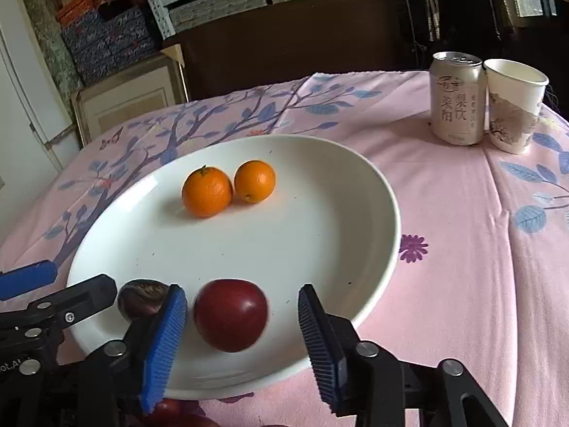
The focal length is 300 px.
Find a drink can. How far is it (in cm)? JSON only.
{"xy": [458, 92], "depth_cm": 21.3}
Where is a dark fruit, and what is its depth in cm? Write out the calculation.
Pixel: (231, 309)
Endpoints: (193, 315), (267, 315)
Apparent size = 267 - 193 = 74 px
Real size ≈ 3.7 cm
Distance from the camera = focal length · real size / apparent size = 300 · 3.7 / 74 = 15.0 cm
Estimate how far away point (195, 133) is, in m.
0.446
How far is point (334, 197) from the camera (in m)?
0.235
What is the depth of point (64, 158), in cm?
131.4
